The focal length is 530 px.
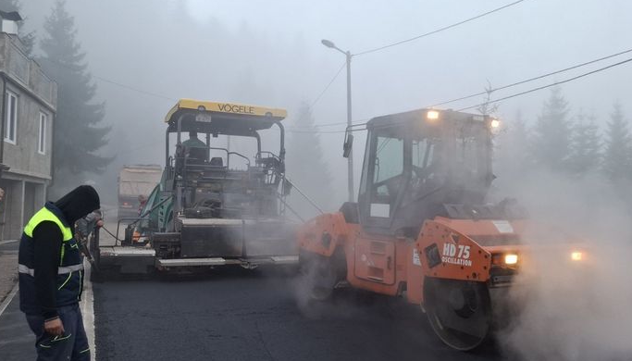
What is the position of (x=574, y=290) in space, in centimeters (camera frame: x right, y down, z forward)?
(229, 97, 470)

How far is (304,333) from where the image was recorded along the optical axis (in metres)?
5.48

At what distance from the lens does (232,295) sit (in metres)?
7.33

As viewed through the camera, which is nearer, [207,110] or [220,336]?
[220,336]

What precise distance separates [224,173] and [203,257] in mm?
1839

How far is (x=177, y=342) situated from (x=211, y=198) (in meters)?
4.30

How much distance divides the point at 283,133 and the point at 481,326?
6133 mm

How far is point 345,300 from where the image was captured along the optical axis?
7095 millimetres

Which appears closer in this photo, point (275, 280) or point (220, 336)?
point (220, 336)

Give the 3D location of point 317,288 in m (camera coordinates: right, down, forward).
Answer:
(0.02, 1.43, 7.03)

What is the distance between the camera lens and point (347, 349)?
16.3 ft

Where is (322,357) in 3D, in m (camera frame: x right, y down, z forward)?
(0.06, 1.58, 4.71)

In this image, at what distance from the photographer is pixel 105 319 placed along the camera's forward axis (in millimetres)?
5817

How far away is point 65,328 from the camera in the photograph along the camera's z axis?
10.4ft

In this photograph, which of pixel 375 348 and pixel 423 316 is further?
pixel 423 316

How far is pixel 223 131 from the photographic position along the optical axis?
1024 centimetres

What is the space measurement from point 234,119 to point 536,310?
6.49m

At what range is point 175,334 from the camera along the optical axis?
5.35m

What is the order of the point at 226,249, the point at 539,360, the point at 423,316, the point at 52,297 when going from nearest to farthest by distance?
the point at 52,297
the point at 539,360
the point at 423,316
the point at 226,249

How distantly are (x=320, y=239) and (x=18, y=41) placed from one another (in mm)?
14378

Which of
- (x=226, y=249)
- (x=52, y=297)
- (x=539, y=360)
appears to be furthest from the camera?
(x=226, y=249)

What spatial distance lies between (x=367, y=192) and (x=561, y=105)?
101 feet

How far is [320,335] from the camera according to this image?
5.43 meters
